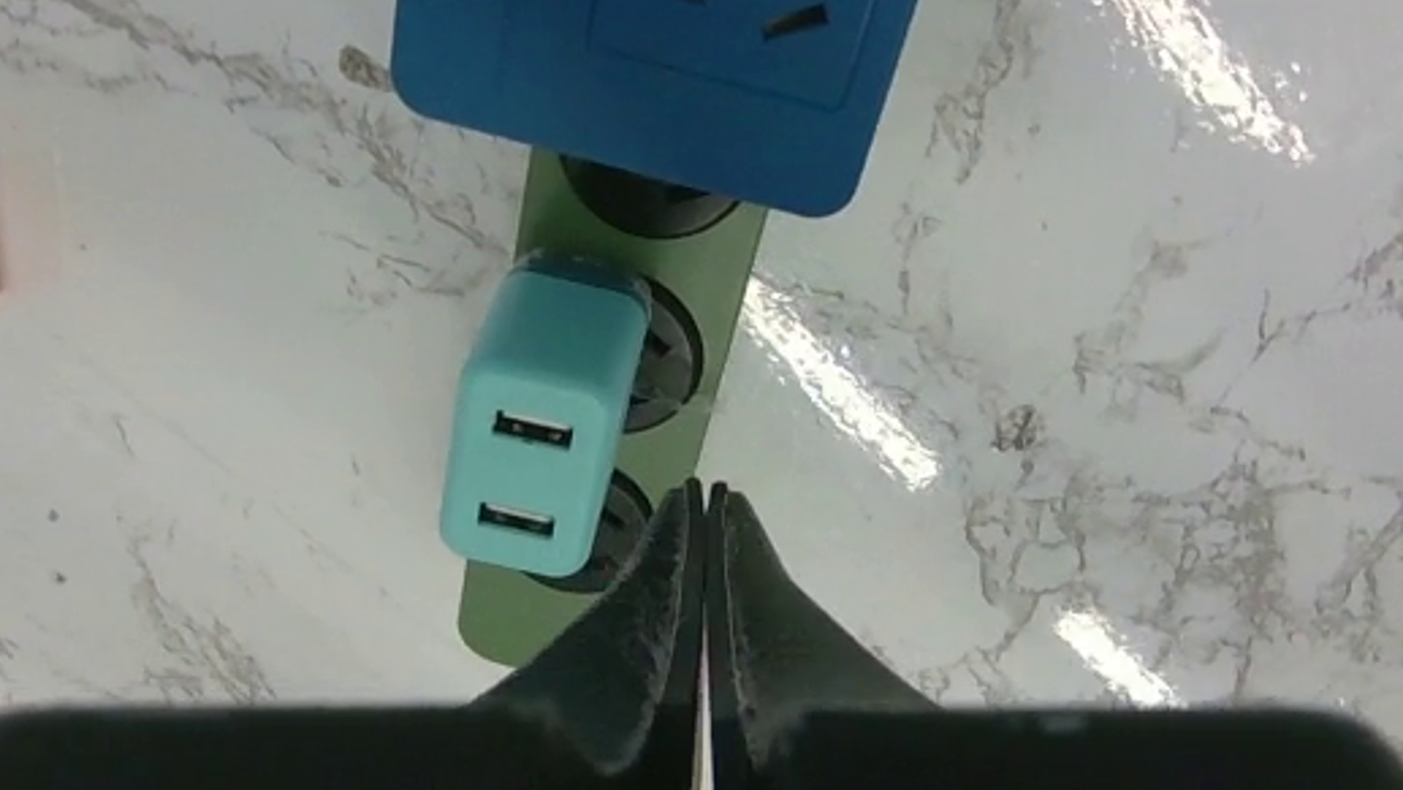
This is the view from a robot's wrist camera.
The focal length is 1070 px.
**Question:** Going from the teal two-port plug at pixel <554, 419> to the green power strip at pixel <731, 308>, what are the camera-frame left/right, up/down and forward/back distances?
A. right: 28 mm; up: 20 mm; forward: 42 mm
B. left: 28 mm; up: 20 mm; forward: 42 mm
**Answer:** A.

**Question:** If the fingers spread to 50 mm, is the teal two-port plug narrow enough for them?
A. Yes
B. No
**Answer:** A.

